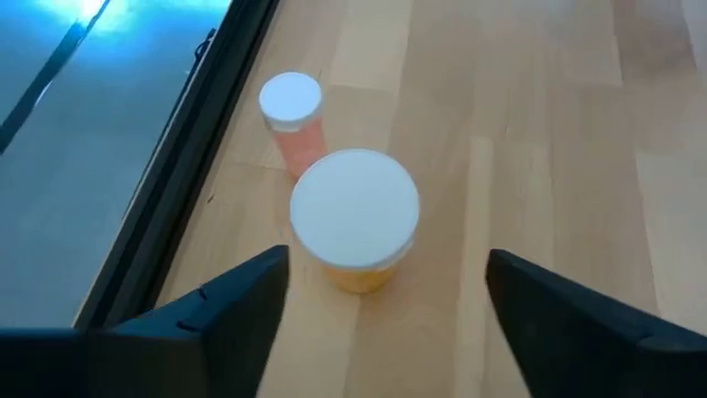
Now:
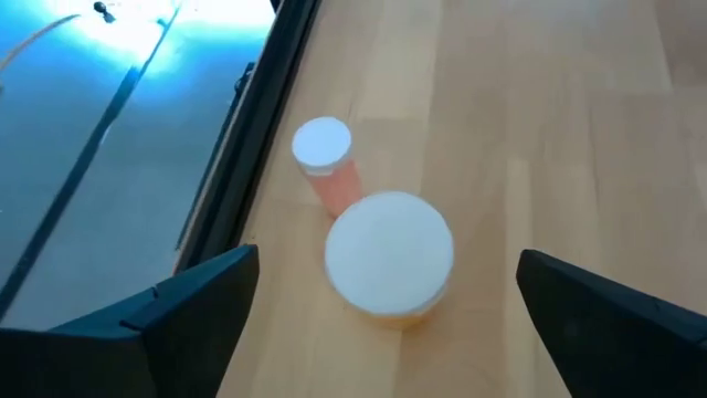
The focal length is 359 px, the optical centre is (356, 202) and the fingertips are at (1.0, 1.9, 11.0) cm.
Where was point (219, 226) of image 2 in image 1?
[171, 190]
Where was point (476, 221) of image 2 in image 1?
[438, 192]
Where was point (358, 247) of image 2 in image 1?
[324, 200]
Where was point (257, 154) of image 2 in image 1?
[217, 119]
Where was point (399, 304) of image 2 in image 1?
[362, 258]
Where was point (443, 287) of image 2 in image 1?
[407, 243]
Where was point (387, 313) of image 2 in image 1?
[349, 266]
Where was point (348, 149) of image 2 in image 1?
[318, 106]
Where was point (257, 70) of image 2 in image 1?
[218, 36]
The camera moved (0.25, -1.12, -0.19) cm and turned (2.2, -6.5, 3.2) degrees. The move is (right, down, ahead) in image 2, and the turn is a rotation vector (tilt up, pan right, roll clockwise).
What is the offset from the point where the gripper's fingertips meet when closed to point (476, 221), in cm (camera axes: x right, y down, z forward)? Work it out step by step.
Match in image 1: (438, 192)
Lens distortion: small
With the camera's turn undone = (438, 192) rotated by (-2.2, 6.5, -3.2) degrees = (482, 200)
Shift in y = 200 - 221 = -21 px
Pixels from centre = 200 - 202 = -2 px
Depth = (focal length × move down - pixels from centre × move ahead) / shift = (359 × (-1.12) - (-2) × (-0.19)) / (-21) = (-402.08 - 0.38) / (-21) = -402.46 / (-21) = 19.2 cm
Right of the camera = (x - centre x) × depth / focal length = (476 - 356) × 19.2 / 359 = 6.4 cm
Down from the camera = (y - centre y) × depth / focal length = (221 - 202) × 19.2 / 359 = 1.0 cm
From the fingertips = (right, down, depth) - fingertips = (6.4, 1.0, 19.2) - (1.0, 1.9, 11.0) = (5.4, -0.9, 8.2) cm
Between the fingers? no
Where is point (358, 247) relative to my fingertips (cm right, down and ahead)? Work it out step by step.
Match in image 1: (324, 200)
Lens distortion: small
With the camera's turn undone = (324, 200) rotated by (-2.2, 6.5, -3.2) degrees = (365, 214)
Shift in y = 214 - 247 = -33 px
Pixels from centre = 214 - 202 = 12 px
Depth = (focal length × move down - pixels from centre × move ahead) / shift = (359 × (-1.12) - 12 × (-0.19)) / (-33) = (-402.08 - (-2.28)) / (-33) = -399.8 / (-33) = 12.1 cm
Right of the camera = (x - centre x) × depth / focal length = (358 - 356) × 12.1 / 359 = 0.1 cm
Down from the camera = (y - centre y) × depth / focal length = (247 - 202) × 12.1 / 359 = 1.5 cm
From the fingertips = (right, down, depth) - fingertips = (0.1, 1.5, 12.1) - (1.0, 1.9, 11.0) = (-0.9, -0.4, 1.1) cm
Between the fingers? maybe
